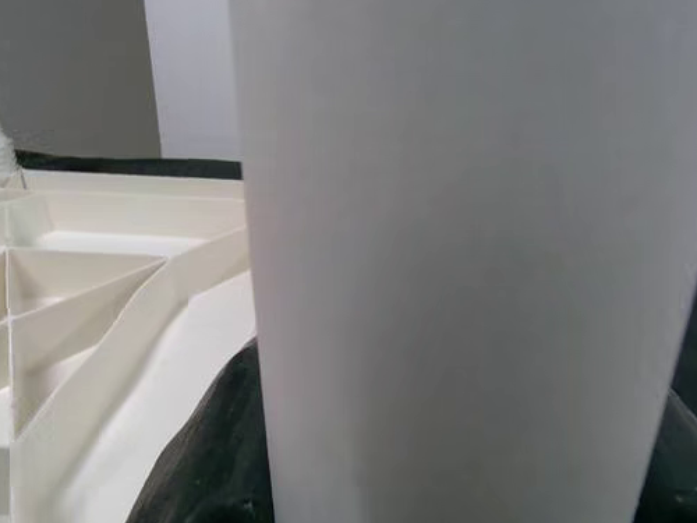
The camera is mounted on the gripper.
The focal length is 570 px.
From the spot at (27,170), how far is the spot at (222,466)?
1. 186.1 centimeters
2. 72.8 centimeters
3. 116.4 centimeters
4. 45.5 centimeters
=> 4. 45.5 centimeters
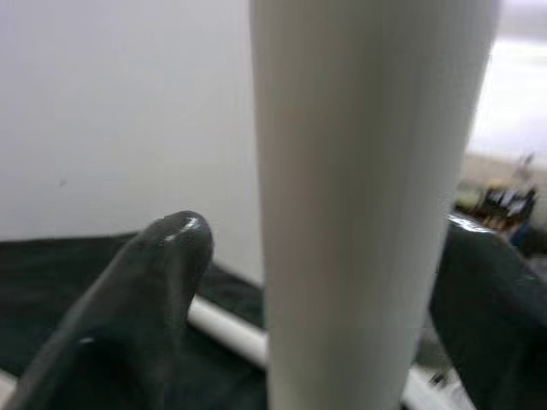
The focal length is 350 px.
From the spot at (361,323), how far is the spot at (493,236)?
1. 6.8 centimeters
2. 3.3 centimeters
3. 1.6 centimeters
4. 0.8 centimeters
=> 2. 3.3 centimeters
